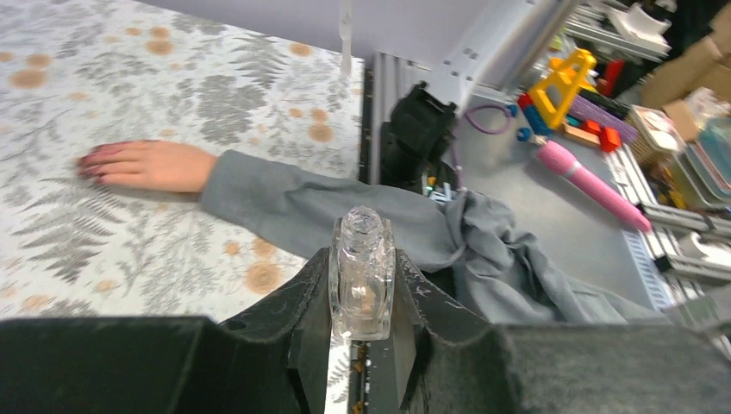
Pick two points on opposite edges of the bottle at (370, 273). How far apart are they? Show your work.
Physical size ≈ 2.0 cm
Edge pixels: (329, 271), (394, 275)
Size in pixels = √((394 - 329)² + (275 - 271)²) = 65 px
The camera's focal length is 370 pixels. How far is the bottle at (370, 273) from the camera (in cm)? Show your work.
Depth = focal length · physical size / size in pixels = 370 · 2.0 / 65 = 11.4 cm
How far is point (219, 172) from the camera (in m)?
0.442
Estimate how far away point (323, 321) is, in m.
0.103
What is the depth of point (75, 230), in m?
0.408
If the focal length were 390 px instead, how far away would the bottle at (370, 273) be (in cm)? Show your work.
Depth = focal length · physical size / size in pixels = 390 · 2.0 / 65 = 12.0 cm
